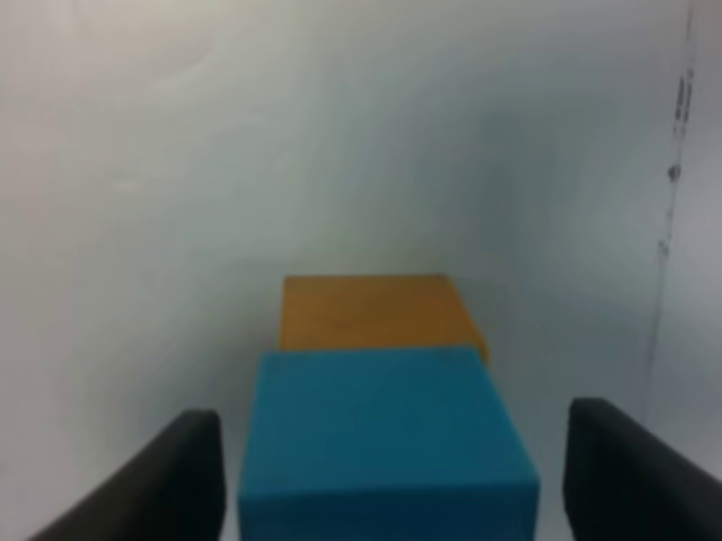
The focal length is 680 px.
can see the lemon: No.
the spot at pixel (458, 292) camera range: 17.8 cm.
estimated 3D distance, the spot at pixel (41, 49) to the spot at pixel (675, 488): 14.6 cm.
the orange cube depth from viewpoint: 15.6 cm.
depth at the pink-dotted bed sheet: Not in frame.
